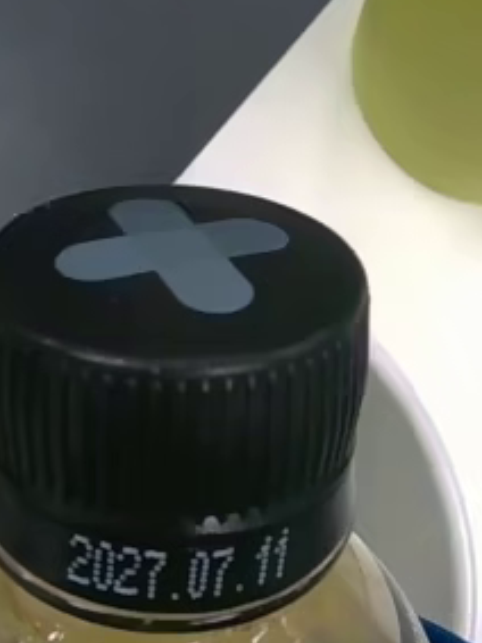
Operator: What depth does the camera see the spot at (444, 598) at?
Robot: It's roughly 26.3 cm from the lens.
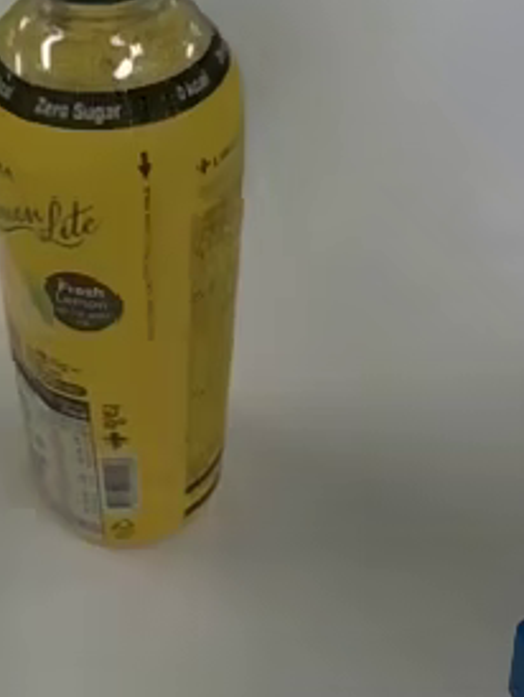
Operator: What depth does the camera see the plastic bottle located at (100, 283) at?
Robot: It's roughly 22.4 cm from the lens.
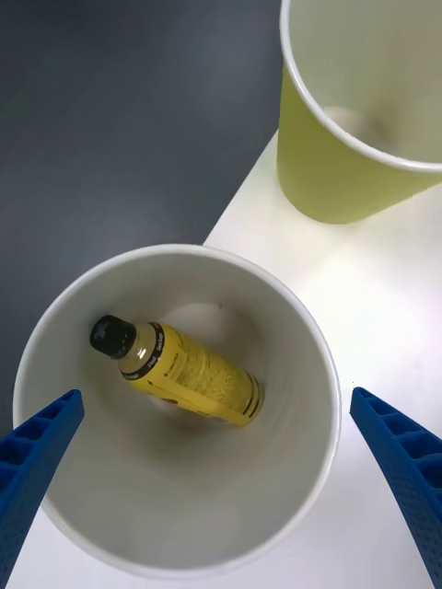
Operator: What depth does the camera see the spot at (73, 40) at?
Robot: It's roughly 116.6 cm from the lens.
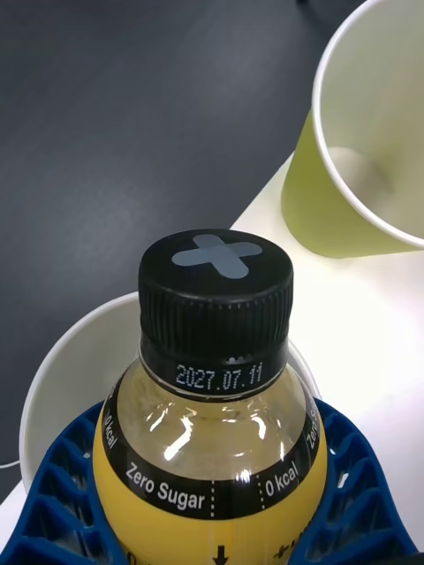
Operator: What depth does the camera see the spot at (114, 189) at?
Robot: It's roughly 99.2 cm from the lens.
